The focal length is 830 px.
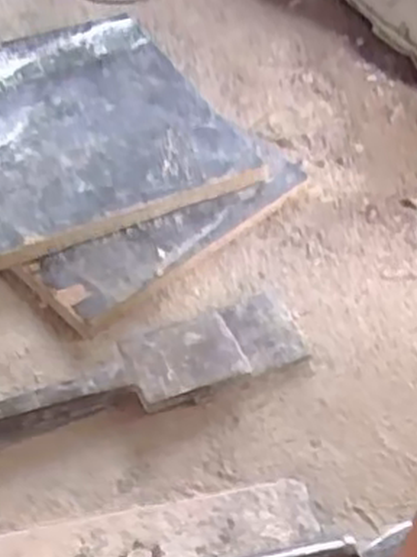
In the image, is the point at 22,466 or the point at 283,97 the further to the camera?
the point at 283,97

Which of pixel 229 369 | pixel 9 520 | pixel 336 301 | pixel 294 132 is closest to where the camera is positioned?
pixel 9 520

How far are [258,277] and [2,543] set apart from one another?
28.3 cm

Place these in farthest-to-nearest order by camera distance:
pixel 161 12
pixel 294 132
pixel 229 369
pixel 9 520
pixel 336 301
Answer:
pixel 161 12
pixel 294 132
pixel 336 301
pixel 229 369
pixel 9 520

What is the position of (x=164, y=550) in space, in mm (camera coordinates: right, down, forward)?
(-27, 167, 496)

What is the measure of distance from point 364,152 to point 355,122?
0.118 ft

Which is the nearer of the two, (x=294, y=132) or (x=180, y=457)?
(x=180, y=457)

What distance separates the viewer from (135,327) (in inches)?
23.82

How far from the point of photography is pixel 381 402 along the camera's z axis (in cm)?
58.3

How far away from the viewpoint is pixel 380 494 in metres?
0.539

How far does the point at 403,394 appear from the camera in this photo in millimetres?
589

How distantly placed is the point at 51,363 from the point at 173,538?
15.4cm

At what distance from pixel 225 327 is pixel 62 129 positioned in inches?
8.97

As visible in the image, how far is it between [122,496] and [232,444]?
0.082m

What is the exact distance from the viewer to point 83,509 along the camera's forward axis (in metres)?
0.515

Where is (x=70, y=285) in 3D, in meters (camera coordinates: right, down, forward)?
(-0.100, 0.005, 0.599)

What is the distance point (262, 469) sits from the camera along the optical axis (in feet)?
1.789

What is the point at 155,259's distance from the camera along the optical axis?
62.0 cm

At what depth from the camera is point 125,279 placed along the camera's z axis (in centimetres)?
61.3

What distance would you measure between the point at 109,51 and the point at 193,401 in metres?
0.356

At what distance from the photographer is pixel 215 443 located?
0.551 metres

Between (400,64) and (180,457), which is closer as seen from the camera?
(180,457)

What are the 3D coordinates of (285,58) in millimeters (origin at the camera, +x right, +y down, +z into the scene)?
(75, -213, 836)
